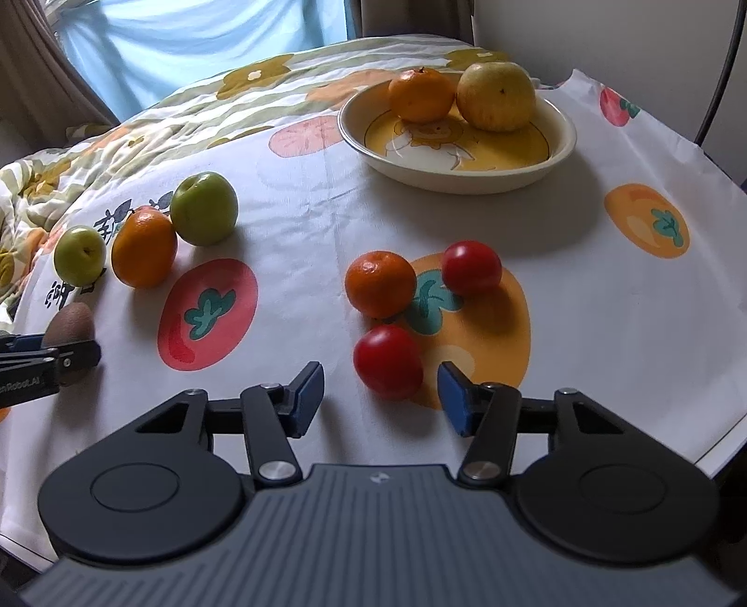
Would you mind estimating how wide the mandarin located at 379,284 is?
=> About 1.4 inches.
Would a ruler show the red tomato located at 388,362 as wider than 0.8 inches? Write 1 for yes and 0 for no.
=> 1
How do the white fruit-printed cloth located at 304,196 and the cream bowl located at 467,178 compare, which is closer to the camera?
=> The cream bowl.
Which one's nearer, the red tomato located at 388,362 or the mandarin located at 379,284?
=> The red tomato.
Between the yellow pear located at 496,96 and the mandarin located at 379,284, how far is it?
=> About 7.7 inches.
